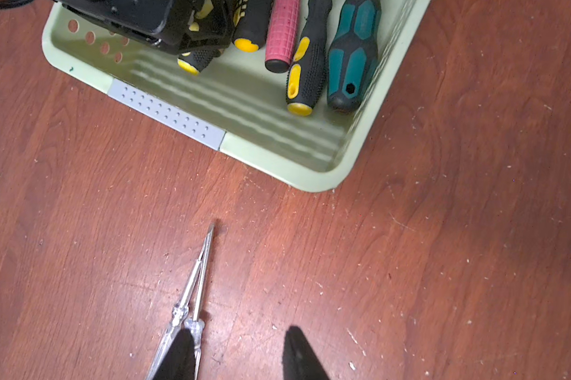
What three-part shift, in the hand's frame, reaches the pink-handled screwdriver at (x=286, y=9)?
Right 3.5 cm, up 8.2 cm, forward 19.6 cm.
Starting from the current fingertip position, how should the arm move in the gripper frame to reach the pale green perforated plastic bin at (x=224, y=108)?
Left 1.2 cm, up 1.5 cm, forward 18.5 cm.
